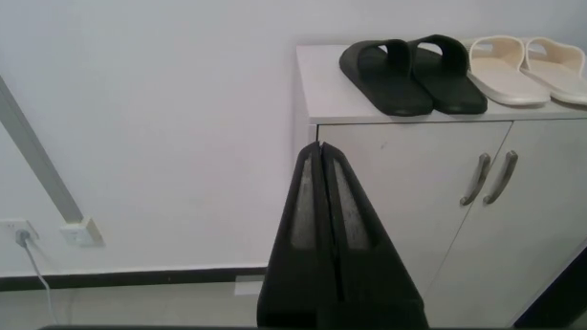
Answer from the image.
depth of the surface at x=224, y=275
Roughly 91.9 centimeters.

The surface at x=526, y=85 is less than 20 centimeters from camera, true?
Nope.

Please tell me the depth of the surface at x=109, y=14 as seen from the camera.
Roughly 50.9 centimeters.

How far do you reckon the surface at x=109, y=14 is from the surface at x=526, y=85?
Roughly 62.8 centimeters.

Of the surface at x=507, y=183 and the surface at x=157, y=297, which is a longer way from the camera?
The surface at x=157, y=297.

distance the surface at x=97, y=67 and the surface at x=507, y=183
Roughly 68.7 centimeters.

